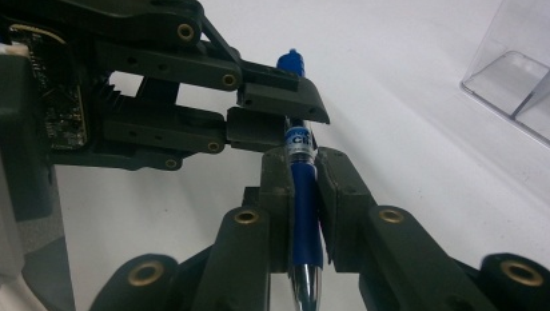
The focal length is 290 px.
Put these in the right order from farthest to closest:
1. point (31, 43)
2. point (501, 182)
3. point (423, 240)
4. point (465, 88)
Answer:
point (465, 88)
point (501, 182)
point (31, 43)
point (423, 240)

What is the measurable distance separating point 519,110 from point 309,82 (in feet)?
0.495

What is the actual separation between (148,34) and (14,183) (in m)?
0.057

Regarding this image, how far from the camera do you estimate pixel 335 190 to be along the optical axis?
0.252 feet

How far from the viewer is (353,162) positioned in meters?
0.198

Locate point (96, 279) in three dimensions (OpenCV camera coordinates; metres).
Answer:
(-0.114, 0.080, 0.185)

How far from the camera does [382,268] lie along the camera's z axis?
6.0cm

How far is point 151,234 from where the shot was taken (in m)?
0.195

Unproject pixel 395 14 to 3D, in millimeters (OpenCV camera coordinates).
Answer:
(112, -131, 266)

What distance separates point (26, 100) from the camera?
73mm

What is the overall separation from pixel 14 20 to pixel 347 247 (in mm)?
111

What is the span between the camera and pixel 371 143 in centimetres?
20.3

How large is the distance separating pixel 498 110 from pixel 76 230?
0.308m

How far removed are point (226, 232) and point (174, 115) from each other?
0.080 metres

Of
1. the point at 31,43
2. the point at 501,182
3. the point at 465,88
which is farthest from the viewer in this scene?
the point at 465,88

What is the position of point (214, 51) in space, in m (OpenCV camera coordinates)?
(-0.023, -0.039, 0.108)

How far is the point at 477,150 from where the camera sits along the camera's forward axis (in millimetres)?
187

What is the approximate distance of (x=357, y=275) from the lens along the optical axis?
0.530 feet

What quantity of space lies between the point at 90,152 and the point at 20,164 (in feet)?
0.144

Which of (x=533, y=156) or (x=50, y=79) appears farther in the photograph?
(x=533, y=156)

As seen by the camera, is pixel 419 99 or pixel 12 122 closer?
pixel 12 122

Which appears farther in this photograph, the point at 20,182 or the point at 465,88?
the point at 465,88

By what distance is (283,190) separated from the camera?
7.6 centimetres
